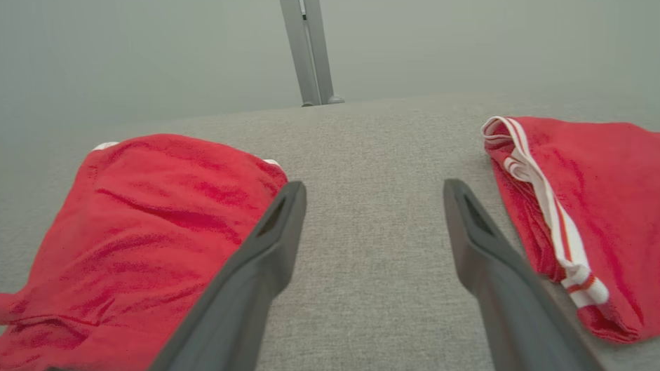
How far apart, point to point, are pixel column 620, row 237 and pixel column 242, row 135? [m] Just the number.
0.346

Is pixel column 513, row 305 more in the foreground than pixel column 631, row 255? Answer yes or no.
yes

Checking: how far is pixel column 242, row 135 from my camera right now? [m] Just the number.
0.392

Which is nearer in depth, pixel column 620, row 237 or pixel column 242, row 55?
pixel column 620, row 237

How far does the camera sit from pixel column 186, row 224? [m] Just the number.
0.217

how far away is pixel column 153, row 285 from the camera in this shot
[m] Just the number.
0.190

